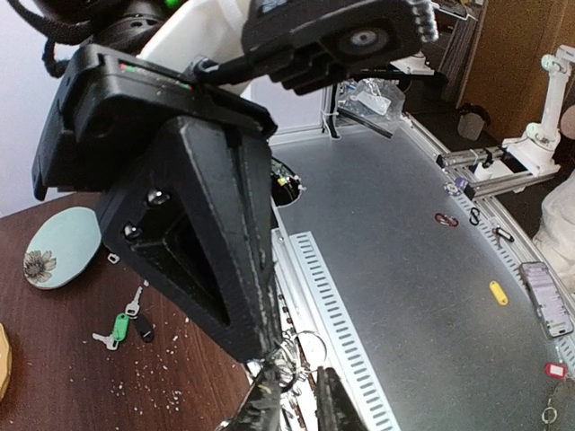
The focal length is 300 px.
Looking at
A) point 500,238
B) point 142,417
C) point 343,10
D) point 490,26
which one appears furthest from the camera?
point 490,26

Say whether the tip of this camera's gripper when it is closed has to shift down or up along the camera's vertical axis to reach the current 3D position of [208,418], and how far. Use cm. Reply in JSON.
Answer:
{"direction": "down", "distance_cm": 19.5}

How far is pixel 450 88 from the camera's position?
263.7 cm

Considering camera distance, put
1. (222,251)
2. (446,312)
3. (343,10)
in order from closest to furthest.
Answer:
(343,10) < (222,251) < (446,312)

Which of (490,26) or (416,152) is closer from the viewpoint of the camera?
(416,152)

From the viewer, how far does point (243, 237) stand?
0.09 meters

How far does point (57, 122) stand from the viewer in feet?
0.22

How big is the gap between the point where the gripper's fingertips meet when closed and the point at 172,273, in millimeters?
57

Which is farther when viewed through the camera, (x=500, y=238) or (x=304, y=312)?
(x=500, y=238)

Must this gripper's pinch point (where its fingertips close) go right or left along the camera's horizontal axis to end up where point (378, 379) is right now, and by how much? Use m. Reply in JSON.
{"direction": "right", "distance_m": 0.109}

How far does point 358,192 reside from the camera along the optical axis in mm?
600

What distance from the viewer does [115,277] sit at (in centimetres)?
45.0

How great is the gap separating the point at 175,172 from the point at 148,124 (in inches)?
0.65

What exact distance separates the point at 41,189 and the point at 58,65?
72 mm

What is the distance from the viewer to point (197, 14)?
2.94 inches

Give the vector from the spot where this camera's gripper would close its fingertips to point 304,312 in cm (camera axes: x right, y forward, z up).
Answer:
(1.0, 33.4, -7.5)

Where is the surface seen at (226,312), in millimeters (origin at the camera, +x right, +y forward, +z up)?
(-24, 100, -31)

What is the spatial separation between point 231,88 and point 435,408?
42.6 cm

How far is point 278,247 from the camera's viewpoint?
1.656ft

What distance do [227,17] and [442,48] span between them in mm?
3373

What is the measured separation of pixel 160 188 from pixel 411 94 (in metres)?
3.23

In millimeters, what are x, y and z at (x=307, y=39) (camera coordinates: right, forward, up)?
(3, 70, 49)

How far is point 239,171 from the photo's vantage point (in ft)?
0.33

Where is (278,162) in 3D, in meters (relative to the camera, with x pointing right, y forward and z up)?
(-0.038, 0.642, 0.134)

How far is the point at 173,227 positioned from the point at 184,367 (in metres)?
0.34

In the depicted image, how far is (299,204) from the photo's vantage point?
0.57m

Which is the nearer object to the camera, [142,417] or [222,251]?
[222,251]
